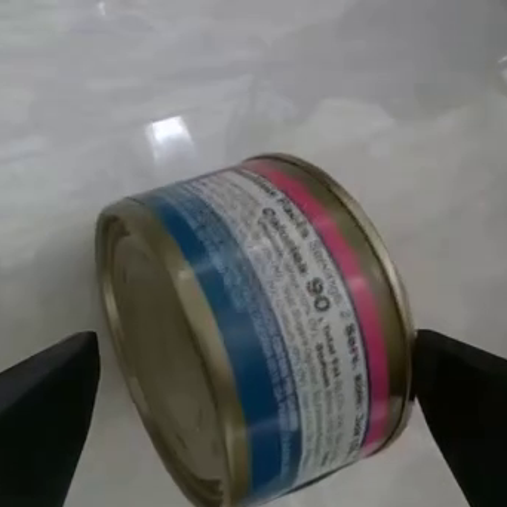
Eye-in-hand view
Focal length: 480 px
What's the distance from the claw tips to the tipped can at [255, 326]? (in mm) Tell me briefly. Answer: 23 mm, roughly.
